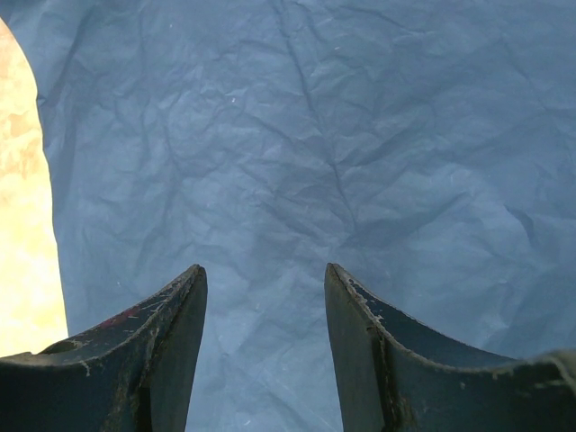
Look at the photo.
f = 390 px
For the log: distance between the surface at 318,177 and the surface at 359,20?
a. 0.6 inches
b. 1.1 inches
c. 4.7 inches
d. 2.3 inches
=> c.
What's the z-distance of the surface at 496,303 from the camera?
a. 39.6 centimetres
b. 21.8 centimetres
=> b.
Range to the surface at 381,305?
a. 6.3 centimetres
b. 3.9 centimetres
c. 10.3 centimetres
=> c.
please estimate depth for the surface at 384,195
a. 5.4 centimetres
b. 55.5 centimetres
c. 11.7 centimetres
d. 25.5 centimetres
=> d.
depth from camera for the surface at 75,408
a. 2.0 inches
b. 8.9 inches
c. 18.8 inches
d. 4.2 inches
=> a.
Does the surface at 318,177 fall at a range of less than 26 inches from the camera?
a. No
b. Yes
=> b.
